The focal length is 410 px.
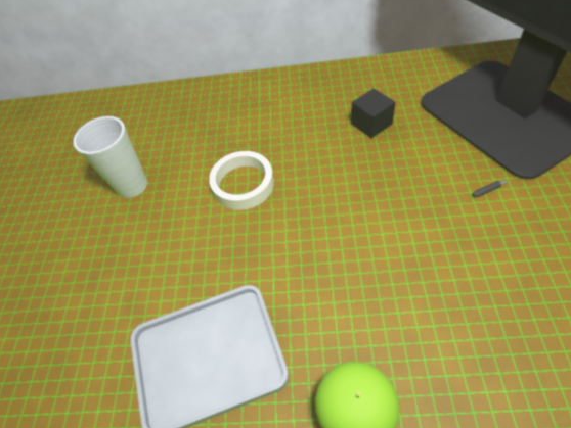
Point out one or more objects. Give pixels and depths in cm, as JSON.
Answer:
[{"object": "cube", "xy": [372, 112], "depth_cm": 62.3}, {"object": "tray", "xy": [206, 361], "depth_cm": 48.0}, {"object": "monitor", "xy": [518, 107], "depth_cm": 63.2}]

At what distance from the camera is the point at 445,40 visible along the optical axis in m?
0.996

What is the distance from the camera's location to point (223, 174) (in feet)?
2.105

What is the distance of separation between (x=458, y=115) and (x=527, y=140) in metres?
0.102

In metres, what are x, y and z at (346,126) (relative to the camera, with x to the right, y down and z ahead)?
(0.099, -0.143, 0.679)

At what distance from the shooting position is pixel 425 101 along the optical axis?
0.677 metres

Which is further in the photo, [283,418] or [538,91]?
[538,91]

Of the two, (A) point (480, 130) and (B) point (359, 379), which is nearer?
(B) point (359, 379)

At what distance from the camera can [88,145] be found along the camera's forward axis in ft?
1.933

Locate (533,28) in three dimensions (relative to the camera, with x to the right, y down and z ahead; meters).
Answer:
(0.318, -0.239, 0.540)

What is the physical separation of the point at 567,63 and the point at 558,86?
6.3 centimetres

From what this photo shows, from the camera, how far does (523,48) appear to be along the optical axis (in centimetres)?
57.7

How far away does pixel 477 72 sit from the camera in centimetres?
70.4

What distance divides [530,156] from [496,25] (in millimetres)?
538

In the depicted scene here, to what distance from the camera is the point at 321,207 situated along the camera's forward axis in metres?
0.591

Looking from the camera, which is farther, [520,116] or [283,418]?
[520,116]

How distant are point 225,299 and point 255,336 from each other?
0.061 meters

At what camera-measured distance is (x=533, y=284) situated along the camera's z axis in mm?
496
